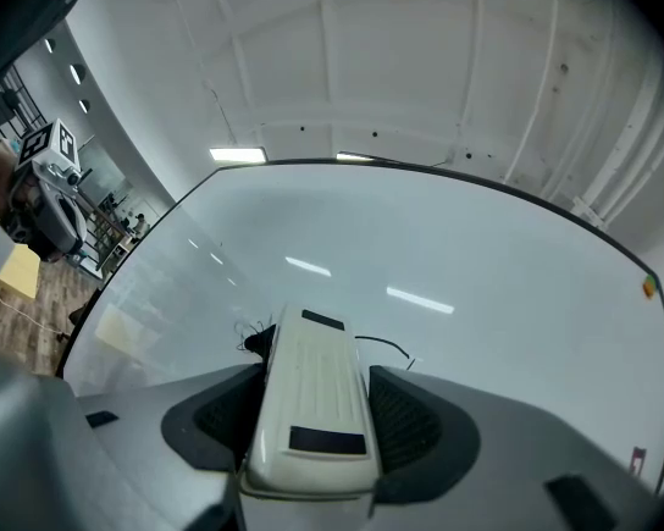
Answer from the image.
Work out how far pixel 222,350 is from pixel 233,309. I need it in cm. 4.8 centimetres
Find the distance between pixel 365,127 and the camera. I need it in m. 2.031 metres
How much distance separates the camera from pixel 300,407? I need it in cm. 5.9 centimetres
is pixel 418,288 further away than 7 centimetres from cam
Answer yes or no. Yes
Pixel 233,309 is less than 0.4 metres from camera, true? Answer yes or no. Yes
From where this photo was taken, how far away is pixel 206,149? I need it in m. 2.855 metres
